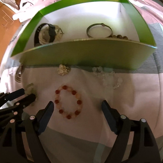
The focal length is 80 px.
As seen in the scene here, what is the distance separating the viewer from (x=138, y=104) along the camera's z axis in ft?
0.321

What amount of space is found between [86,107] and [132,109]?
0.256ft

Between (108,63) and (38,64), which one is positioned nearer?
(108,63)

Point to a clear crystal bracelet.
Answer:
(108, 77)

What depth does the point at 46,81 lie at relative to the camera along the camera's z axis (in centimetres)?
15.9

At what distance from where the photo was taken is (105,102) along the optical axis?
10.4 cm

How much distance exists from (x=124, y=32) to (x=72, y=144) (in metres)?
0.255

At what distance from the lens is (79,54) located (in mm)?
97

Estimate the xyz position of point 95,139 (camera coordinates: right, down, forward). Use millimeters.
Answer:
(25, 101, 105)

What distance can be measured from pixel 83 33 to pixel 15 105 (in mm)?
207

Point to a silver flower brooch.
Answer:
(63,70)

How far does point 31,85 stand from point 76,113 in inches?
5.32

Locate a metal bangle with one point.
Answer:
[99, 31]

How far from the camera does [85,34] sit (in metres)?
0.152

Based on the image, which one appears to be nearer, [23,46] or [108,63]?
[108,63]

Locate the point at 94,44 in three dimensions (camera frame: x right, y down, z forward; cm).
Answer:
(1.3, -3.7, 7.1)

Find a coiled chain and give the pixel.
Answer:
(19, 74)

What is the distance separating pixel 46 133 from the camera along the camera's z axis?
133 mm

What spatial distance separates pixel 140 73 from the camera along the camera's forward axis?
10.6 cm

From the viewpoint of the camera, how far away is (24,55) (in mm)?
114
